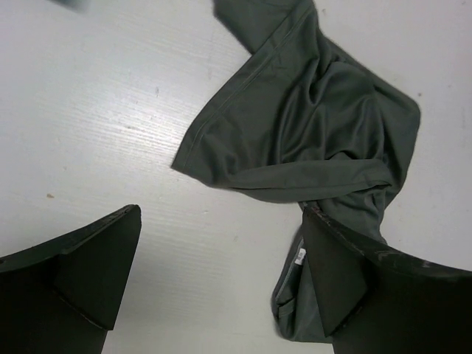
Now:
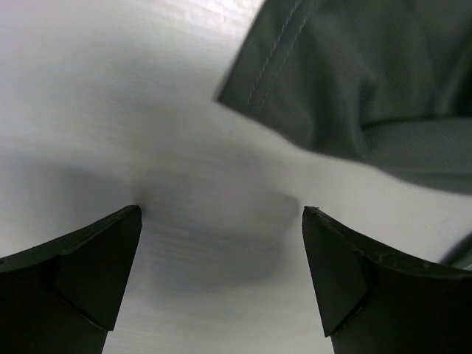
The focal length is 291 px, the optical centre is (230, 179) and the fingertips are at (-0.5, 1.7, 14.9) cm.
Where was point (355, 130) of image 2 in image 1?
[228, 173]
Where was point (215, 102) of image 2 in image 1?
[170, 167]
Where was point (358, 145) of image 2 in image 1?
[230, 180]
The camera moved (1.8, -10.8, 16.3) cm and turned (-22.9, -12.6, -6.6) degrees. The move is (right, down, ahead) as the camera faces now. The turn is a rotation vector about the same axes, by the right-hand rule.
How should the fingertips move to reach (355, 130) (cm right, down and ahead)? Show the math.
In image 1: (228, 173)
Lens distortion: small
With the camera's turn undone = (228, 173) rotated by (22.9, 12.6, 6.6) degrees = (305, 51)
Parallax in y = 51 - 130 = -79 px
Pixels from centre = 51 - 179 = -128 px
Depth = (focal length · move down - pixels from centre · move ahead) / parallax = (291 · (-10.8) - (-128) · 16.3) / (-79) = (-3142.8 - (-2086.4)) / (-79) = -1056.4 / (-79) = 13.4 cm
Right of the camera = (x - centre x) · depth / focal length = (355 - 230) · 13.4 / 291 = 5.8 cm
Down from the camera = (y - centre y) · depth / focal length = (130 - 179) · 13.4 / 291 = -2.3 cm
From the fingertips = (right, down, depth) - fingertips = (5.8, -2.3, 13.4) - (-0.5, 1.7, 14.9) = (6.3, -4.0, -1.5) cm
Between the fingers? no
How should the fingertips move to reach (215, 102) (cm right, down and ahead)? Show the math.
In image 1: (170, 167)
Lens distortion: small
With the camera's turn undone = (170, 167) rotated by (22.9, 12.6, 6.6) degrees = (242, 39)
Parallax in y = 39 - 102 = -63 px
Pixels from centre = 39 - 179 = -140 px
Depth = (focal length · move down - pixels from centre · move ahead) / parallax = (291 · (-10.8) - (-140) · 16.3) / (-63) = (-3142.8 - (-2282)) / (-63) = -860.8 / (-63) = 13.7 cm
Right of the camera = (x - centre x) · depth / focal length = (215 - 230) · 13.7 / 291 = -0.7 cm
Down from the camera = (y - centre y) · depth / focal length = (102 - 179) · 13.7 / 291 = -3.6 cm
From the fingertips = (right, down, depth) - fingertips = (-0.7, -3.6, 13.7) - (-0.5, 1.7, 14.9) = (-0.2, -5.3, -1.2) cm
Between the fingers? no
